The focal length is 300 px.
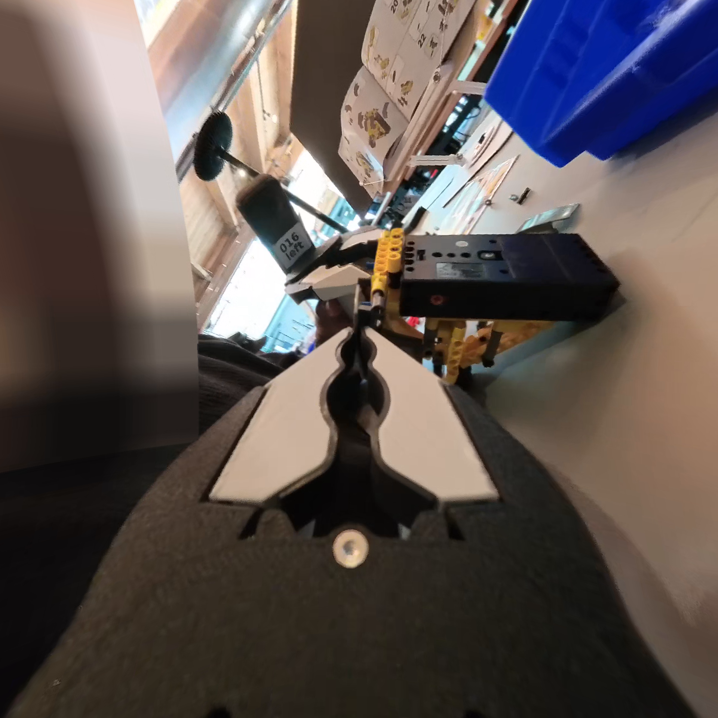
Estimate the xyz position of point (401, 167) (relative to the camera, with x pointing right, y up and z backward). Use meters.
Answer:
(0.083, 0.374, -0.589)

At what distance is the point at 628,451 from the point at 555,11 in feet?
1.051

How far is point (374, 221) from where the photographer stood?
3.331 meters

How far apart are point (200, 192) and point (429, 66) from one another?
579.4cm

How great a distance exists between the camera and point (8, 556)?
7.14 inches

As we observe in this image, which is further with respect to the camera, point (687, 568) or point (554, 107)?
point (554, 107)

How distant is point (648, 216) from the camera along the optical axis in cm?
16.6

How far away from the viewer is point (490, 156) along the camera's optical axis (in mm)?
502

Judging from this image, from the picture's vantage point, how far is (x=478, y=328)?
0.695ft

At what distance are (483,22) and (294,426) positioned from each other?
7.785 ft

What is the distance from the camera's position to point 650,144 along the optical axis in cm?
19.1

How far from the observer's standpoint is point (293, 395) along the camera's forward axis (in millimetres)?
92

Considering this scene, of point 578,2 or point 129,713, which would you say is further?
point 578,2

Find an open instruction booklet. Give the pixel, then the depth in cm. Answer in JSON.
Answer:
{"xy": [388, 97], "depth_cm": 50.7}

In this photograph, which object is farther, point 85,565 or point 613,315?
point 85,565

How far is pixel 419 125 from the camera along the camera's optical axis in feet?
1.628

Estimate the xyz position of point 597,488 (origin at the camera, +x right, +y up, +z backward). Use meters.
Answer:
(0.098, -0.054, -0.124)

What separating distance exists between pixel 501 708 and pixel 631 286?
7.40 inches
